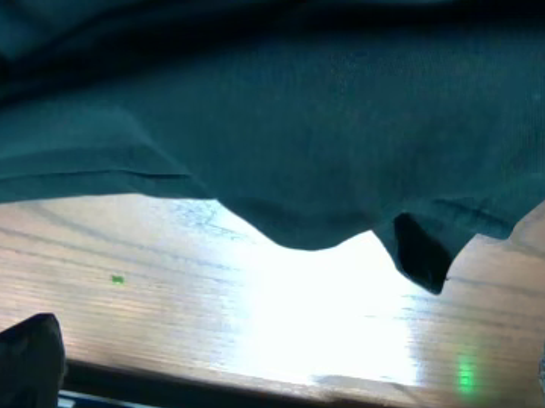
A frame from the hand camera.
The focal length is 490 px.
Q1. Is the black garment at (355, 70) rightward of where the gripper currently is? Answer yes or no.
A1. yes

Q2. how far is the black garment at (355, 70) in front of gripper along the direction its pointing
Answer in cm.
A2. 9.2

